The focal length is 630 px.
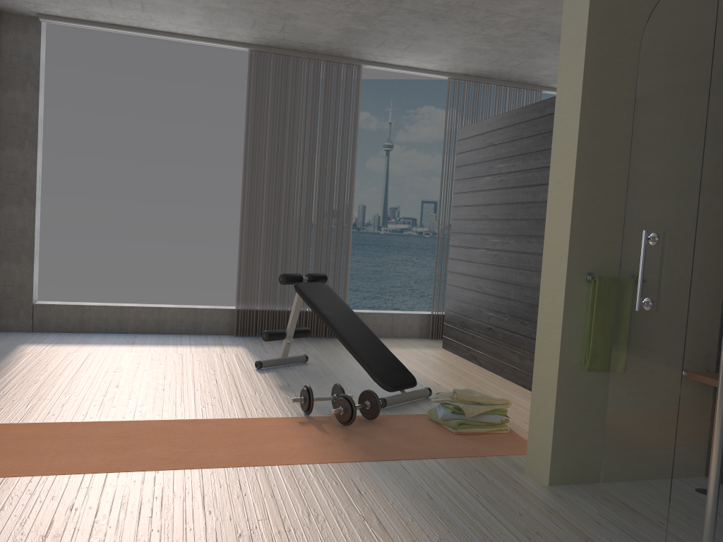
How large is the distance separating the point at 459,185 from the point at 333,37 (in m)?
1.76

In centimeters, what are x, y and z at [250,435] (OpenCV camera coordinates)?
(-58, 85, 324)

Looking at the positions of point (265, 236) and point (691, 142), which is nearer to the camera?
point (691, 142)

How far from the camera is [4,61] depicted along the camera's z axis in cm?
539

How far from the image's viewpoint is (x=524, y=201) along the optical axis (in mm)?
4808

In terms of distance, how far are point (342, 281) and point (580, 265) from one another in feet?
12.2

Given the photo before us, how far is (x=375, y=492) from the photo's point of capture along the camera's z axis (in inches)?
104

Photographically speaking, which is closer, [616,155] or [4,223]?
[616,155]

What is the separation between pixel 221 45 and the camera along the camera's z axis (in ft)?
19.1

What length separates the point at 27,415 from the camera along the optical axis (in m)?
3.35

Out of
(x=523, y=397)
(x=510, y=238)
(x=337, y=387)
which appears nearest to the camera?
(x=337, y=387)

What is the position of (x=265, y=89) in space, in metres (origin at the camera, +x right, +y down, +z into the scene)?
(-0.92, -1.73, 5.97)

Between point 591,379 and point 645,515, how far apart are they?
2.27ft

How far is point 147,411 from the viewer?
3.55 m

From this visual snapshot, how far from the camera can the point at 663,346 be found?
2.24m

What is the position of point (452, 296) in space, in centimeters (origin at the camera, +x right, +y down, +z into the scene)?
(87, 25, 599)

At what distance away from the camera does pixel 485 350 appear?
5.30 m

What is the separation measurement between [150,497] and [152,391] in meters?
1.59

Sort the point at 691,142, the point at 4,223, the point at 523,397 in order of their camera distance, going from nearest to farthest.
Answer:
the point at 691,142 → the point at 523,397 → the point at 4,223

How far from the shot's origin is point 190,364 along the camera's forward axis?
188 inches

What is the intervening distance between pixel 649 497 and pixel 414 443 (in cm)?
128

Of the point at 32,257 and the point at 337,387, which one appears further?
the point at 32,257

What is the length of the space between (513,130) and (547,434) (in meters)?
2.88
